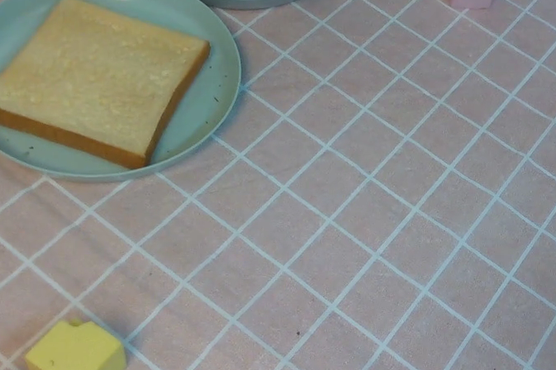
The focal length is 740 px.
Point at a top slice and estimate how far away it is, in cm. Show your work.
Pixel: (87, 90)
Edges: (18, 54), (175, 107)
Span in the image = √((175 - 18)² + (107 - 54)²) = 166 px
Physical span ≈ 11.5 cm
Depth = focal length × physical span / span in the image = 740 × 11.5 / 166 = 51.3 cm
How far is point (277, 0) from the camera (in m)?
0.661
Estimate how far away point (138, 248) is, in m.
0.502
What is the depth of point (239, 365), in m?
0.466
